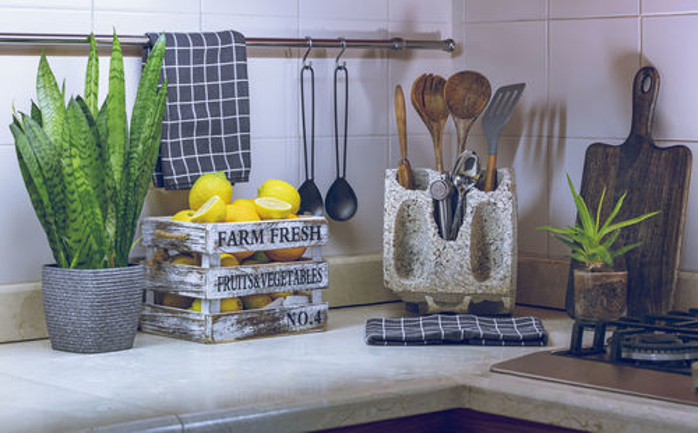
> Please tell me how long the ladle at pixel (341, 187) is. In centimetres, please.
32
> Across, is the stone utensil holder bigger than 20 cm?
yes
> Could you tell me how long the wooden crate at pixel (233, 278) is in the real world, in centimetres?
29
